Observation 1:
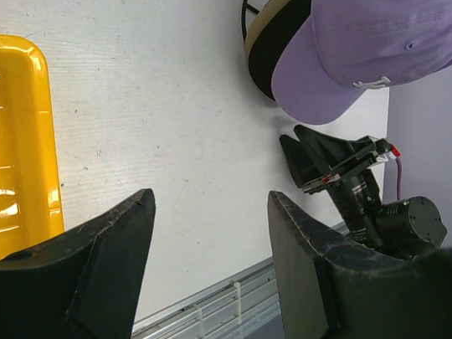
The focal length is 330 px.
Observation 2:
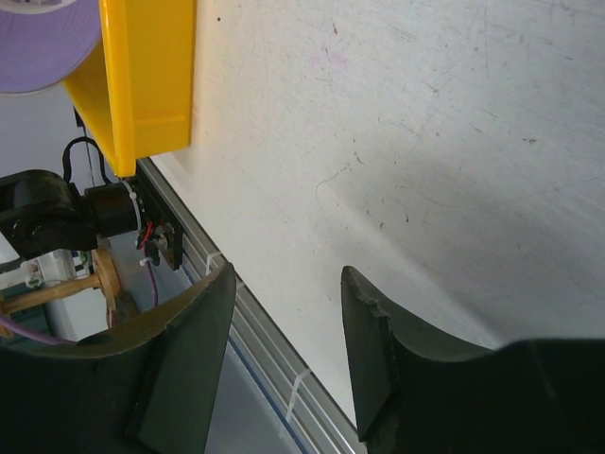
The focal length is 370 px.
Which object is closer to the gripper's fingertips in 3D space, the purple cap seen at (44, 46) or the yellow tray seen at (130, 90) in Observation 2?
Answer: the yellow tray
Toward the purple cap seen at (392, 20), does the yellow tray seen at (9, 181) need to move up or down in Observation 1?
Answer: up
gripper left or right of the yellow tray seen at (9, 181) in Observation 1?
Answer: right
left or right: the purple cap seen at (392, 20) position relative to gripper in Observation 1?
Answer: right
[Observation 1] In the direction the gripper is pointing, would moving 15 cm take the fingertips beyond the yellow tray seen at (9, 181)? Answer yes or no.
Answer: yes
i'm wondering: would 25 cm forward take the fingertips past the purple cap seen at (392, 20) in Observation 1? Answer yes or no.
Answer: yes
